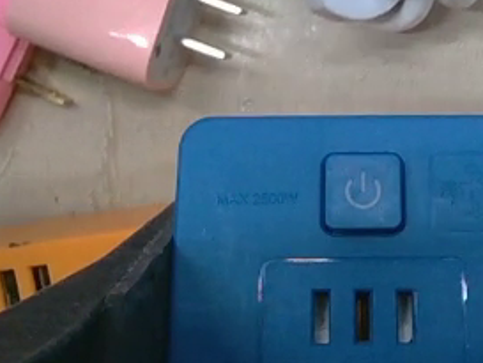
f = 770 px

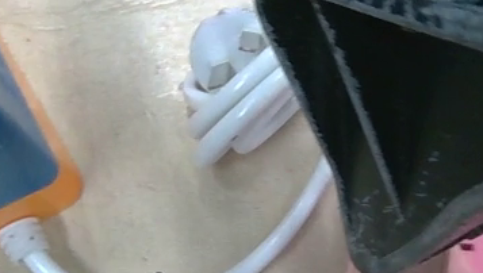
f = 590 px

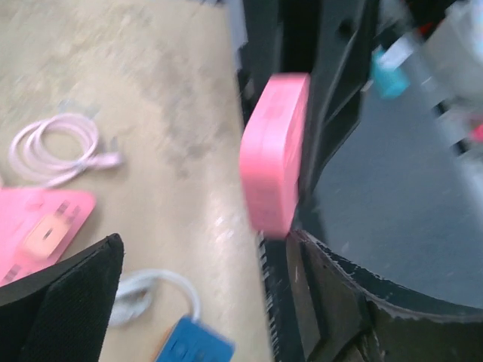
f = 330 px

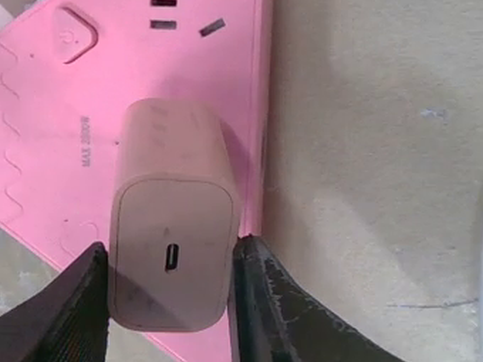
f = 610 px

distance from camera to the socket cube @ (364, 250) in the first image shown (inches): 4.7
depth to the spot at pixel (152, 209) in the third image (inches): 17.1
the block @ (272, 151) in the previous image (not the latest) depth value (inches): 4.5
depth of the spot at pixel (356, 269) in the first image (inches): 4.7
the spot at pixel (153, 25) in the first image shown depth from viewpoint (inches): 7.8
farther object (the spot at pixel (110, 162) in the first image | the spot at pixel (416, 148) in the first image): spot at pixel (110, 162) in the first image
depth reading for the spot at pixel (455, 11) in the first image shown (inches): 7.8
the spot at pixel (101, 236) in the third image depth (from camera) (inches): 15.5
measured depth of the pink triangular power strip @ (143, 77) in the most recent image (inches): 6.8
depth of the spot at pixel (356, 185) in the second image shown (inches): 5.1
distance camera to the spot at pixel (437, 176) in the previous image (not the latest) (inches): 26.3
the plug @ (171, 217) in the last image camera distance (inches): 5.1
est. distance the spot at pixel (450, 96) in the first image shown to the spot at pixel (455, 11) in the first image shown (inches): 0.9
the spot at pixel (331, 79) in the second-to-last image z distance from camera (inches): 5.9
